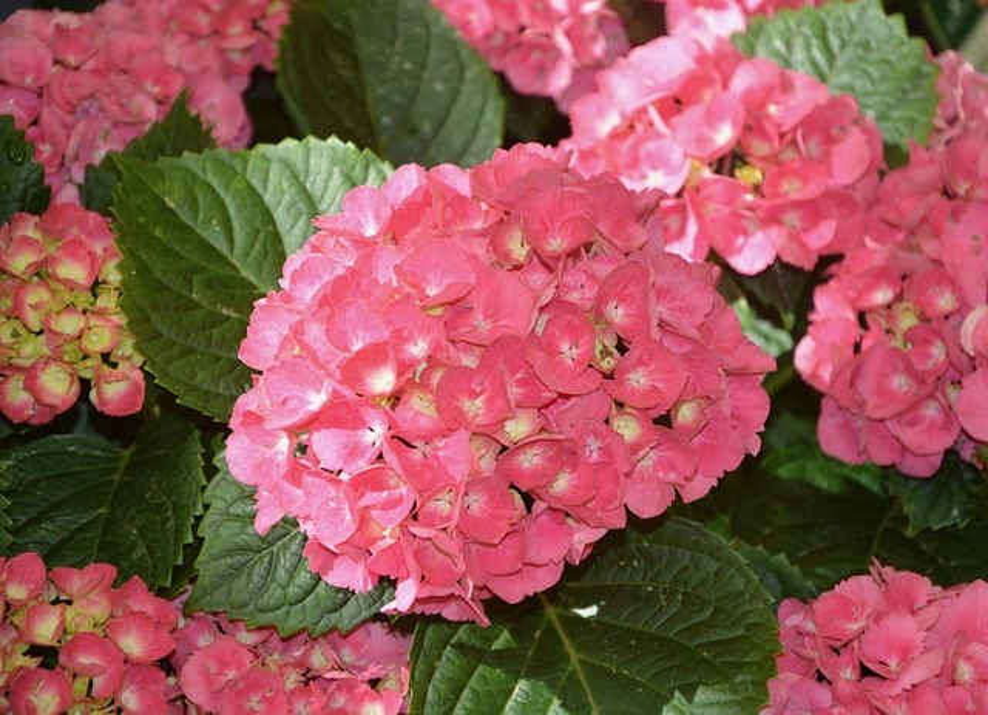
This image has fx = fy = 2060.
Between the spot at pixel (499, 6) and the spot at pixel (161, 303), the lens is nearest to the spot at pixel (161, 303).
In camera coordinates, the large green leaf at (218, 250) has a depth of sixty-five centimetres.
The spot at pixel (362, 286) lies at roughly fifty-four centimetres from the camera.
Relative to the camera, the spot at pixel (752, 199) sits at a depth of sixty-nine centimetres.
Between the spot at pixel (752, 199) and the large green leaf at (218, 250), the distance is eighteen centimetres.
